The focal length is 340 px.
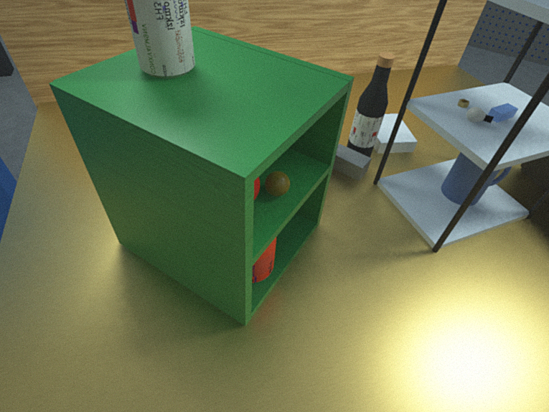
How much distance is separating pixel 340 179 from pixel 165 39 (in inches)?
18.46

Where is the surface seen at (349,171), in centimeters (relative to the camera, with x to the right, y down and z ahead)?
(16.3, -7.5, 73.2)

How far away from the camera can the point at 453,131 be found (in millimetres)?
526

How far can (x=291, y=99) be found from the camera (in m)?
0.384

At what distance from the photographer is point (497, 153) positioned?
0.452 metres

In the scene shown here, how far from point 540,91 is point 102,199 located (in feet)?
1.919

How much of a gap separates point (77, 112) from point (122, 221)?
0.184 m

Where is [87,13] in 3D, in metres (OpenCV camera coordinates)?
(-0.424, -0.435, 0.767)

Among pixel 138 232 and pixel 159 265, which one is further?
pixel 159 265

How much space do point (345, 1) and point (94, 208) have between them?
82.7cm

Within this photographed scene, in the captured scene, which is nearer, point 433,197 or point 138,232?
point 138,232

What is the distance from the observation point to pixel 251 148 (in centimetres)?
31.6

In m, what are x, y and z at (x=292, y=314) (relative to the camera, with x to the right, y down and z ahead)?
(0.027, 0.164, 0.512)

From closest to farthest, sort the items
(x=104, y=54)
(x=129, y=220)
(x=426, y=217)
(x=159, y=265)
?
(x=129, y=220) < (x=159, y=265) < (x=426, y=217) < (x=104, y=54)

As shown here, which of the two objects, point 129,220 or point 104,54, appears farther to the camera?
point 104,54

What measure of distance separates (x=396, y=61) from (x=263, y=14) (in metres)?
0.490

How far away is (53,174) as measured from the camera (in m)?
0.690

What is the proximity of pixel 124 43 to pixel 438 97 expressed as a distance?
0.729 m

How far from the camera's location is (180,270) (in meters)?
0.505

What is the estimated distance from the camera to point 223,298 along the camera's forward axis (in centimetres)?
47.9

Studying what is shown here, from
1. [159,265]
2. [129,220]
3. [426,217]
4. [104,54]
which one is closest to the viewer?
[129,220]

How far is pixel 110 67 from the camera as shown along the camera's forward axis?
41.0 centimetres

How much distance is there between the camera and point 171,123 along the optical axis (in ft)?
1.106
